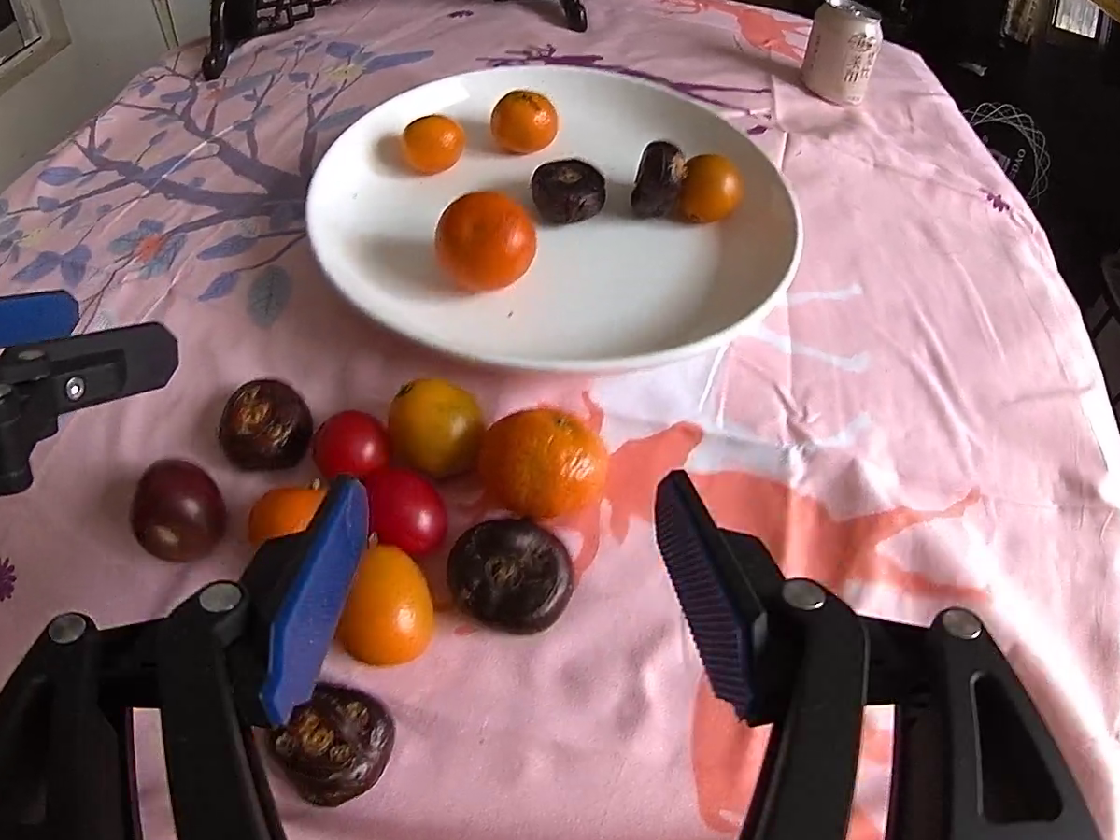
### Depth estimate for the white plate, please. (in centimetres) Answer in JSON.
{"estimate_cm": 26.8}

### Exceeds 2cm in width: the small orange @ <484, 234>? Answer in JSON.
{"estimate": true}

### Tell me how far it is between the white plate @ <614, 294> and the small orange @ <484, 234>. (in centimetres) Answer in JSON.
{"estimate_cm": 6.7}

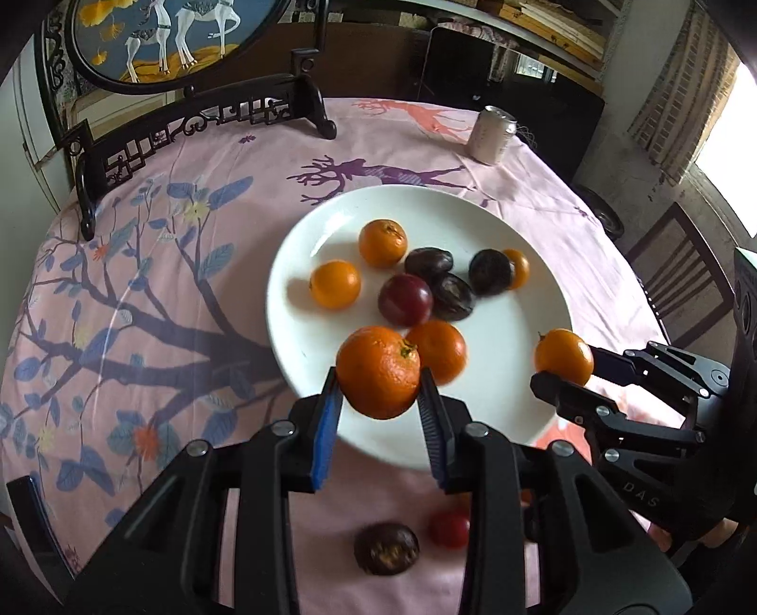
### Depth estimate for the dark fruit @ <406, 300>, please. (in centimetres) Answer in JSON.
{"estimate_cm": 19.8}

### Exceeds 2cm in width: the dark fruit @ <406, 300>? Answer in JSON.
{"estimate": true}

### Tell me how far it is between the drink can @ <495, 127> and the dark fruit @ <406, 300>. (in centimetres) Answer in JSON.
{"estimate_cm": 34.5}

